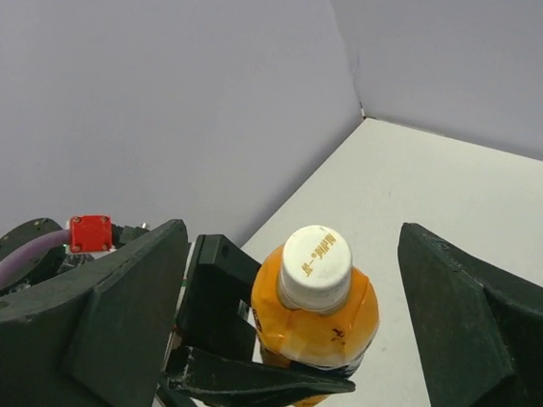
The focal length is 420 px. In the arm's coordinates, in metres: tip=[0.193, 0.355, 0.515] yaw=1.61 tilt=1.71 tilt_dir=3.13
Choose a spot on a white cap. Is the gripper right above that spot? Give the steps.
White cap: pixel (315, 269)
Where the gripper would land: (318, 278)
Error right in the picture ~ -0.001 m
Error up in the picture ~ 0.003 m
Picture right, in the arm's axes = (cos(yaw), sin(yaw)) = (cos(1.61), sin(1.61)) = (-0.039, 0.999)
Picture up, in the arm's axes = (-sin(yaw), cos(yaw)) = (-0.999, -0.039)
Move = error right * picture right + error up * picture up = -0.001 * (-0.039, 0.999) + 0.003 * (-0.999, -0.039) = (-0.003, -0.001) m
New position = tip + move = (0.193, 0.355) + (-0.003, -0.001) = (0.190, 0.354) m
Length of the move = sqrt((-0.003)**2 + (-0.001)**2) = 0.003 m
Lined up (within 0.02 m)? 0.003 < 0.02, so yes
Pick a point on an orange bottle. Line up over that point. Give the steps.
Orange bottle: pixel (315, 311)
Where the gripper would land: (318, 278)
Error right in the picture ~ -0.008 m
Error up in the picture ~ -0.001 m
Picture right, in the arm's axes = (cos(yaw), sin(yaw)) = (cos(1.61), sin(1.61)) = (-0.039, 0.999)
Picture up, in the arm's axes = (-sin(yaw), cos(yaw)) = (-0.999, -0.039)
Move = error right * picture right + error up * picture up = -0.008 * (-0.039, 0.999) + (-0.001) * (-0.999, -0.039) = (0.001, -0.008) m
New position = tip + move = (0.193, 0.355) + (0.001, -0.008) = (0.194, 0.347) m
Length of the move = sqrt(0.001**2 + (-0.008)**2) = 0.008 m
Lined up before the move (within 0.02 m)? 0.008 < 0.02, so yes
